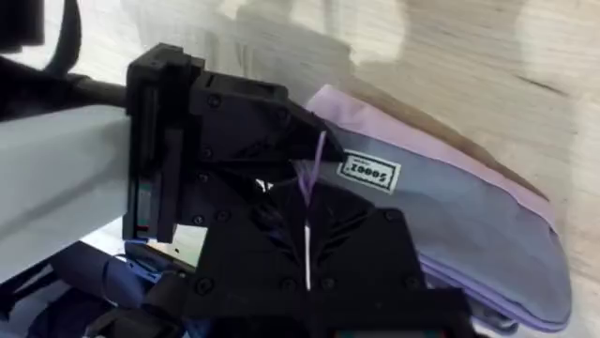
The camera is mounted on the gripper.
**how wide would u say the small white label is
Roughly is fine.**
2 centimeters.

**Say the depth of the small white label. Roughly is fine.**
23 centimeters.

**Figure out the length of the small white label. Roughly is fine.**
4 centimeters.

